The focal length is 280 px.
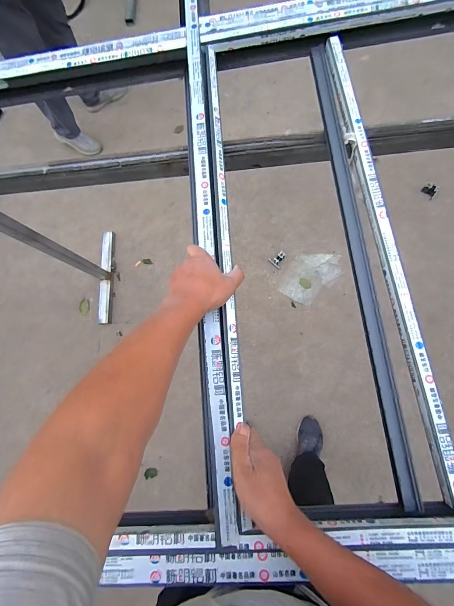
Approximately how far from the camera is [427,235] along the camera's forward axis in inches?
55.31

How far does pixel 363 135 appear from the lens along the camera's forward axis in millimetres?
543

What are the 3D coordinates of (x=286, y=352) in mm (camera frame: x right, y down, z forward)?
(288, 238, 1349)

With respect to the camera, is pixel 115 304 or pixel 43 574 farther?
pixel 115 304

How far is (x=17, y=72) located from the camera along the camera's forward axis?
2.060 ft

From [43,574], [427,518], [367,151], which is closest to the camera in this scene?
[43,574]

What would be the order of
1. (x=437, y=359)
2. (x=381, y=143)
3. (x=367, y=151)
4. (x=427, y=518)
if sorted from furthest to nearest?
(x=437, y=359) → (x=381, y=143) → (x=367, y=151) → (x=427, y=518)

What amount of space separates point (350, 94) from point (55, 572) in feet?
2.584

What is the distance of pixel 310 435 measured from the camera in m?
1.204

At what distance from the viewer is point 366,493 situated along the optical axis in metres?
1.173

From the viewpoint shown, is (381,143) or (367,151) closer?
(367,151)

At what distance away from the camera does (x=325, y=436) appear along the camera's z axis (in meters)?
1.273

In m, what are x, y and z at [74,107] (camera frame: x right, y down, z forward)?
(-0.948, -1.212, 1.738)

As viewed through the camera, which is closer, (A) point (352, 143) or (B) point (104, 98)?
(A) point (352, 143)

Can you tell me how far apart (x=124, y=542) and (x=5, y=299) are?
153.3 cm

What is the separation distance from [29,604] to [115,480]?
0.285ft

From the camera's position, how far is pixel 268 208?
141.3 centimetres

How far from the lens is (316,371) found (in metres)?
1.328

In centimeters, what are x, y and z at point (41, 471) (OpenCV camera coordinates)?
(-13.8, 12.5, 20.8)

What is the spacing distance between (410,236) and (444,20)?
0.918m

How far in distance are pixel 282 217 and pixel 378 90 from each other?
0.847 m

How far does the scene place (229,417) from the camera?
1.416 feet

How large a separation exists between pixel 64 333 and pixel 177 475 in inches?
36.86
